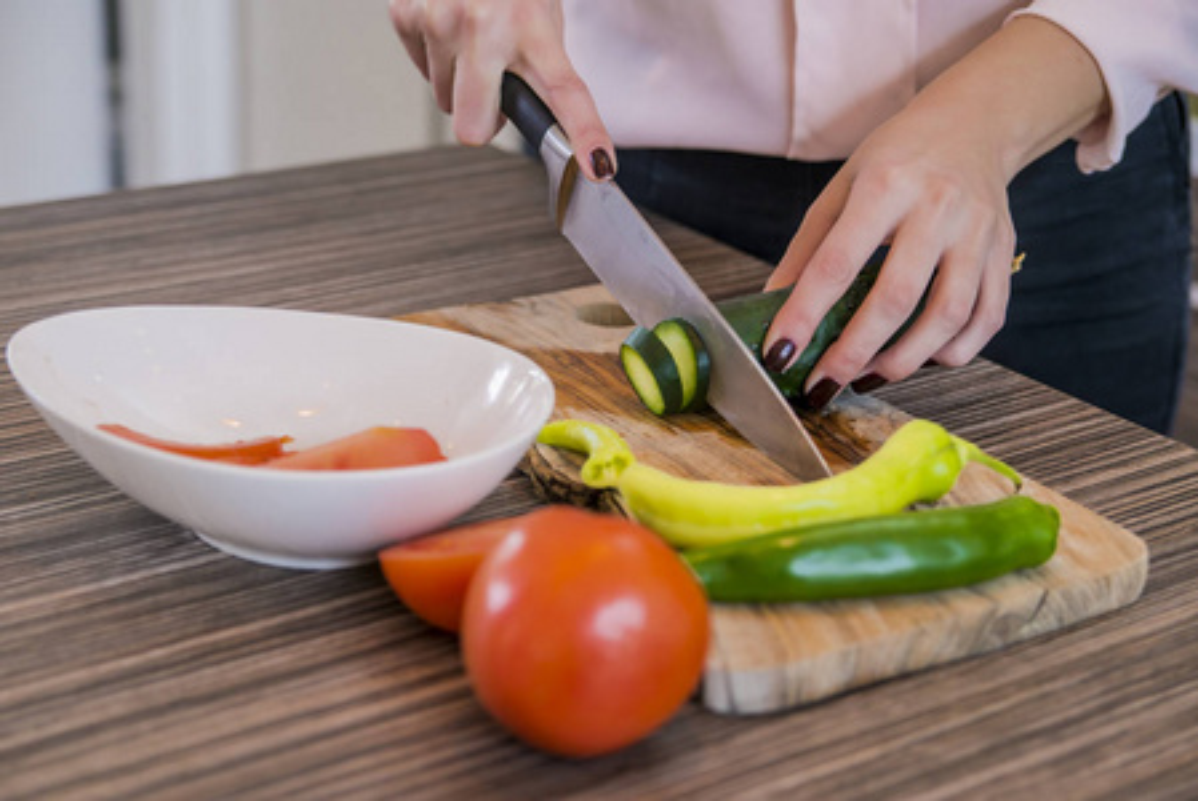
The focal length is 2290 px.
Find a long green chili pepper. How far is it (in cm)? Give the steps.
Location: (775, 505)
Edge pixels: (540, 441), (1015, 479)
Apparent size = sqrt((1015 - 540)^2 + (479 - 441)^2) = 477 px
Actual size ≈ 18.3 cm
Distance = focal length * actual size / apparent size = 2290 * 18.3 / 477 = 87.9 cm
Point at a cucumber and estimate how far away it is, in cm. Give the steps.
Location: (751, 332)
Edge pixels: (628, 377), (921, 303)
Apparent size = sqrt((921 - 628)^2 + (377 - 303)^2) = 302 px
Actual size ≈ 13.1 cm
Distance = focal length * actual size / apparent size = 2290 * 13.1 / 302 = 99.3 cm
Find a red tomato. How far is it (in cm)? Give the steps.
Location: (582, 631)
Edge pixels: (484, 562), (681, 703)
Apparent size = sqrt((681 - 484)^2 + (703 - 562)^2) = 242 px
Actual size ≈ 8.0 cm
Distance = focal length * actual size / apparent size = 2290 * 8.0 / 242 = 75.7 cm
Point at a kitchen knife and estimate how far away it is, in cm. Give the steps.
Location: (657, 287)
Edge pixels: (502, 89), (812, 479)
Apparent size = sqrt((812 - 502)^2 + (479 - 89)^2) = 498 px
Actual size ≈ 22.5 cm
Distance = focal length * actual size / apparent size = 2290 * 22.5 / 498 = 103.5 cm
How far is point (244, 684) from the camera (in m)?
0.81
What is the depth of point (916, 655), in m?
0.83
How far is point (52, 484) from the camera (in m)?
0.94
